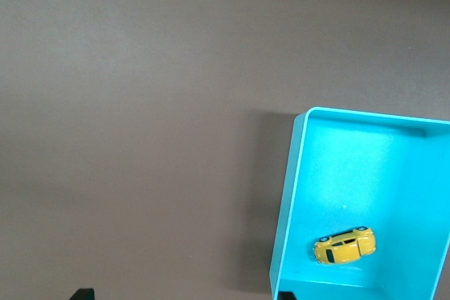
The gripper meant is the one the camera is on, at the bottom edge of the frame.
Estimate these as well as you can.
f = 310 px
> What advance is still needed to bring the fingertips level with the bin at x=288, y=215?
A. 10.5 centimeters
B. 28.0 centimeters
C. 45.8 centimeters
D. 17.1 centimeters
B.
> right shift needed to reach the bin at x=288, y=215?
A. Yes
B. No
A.
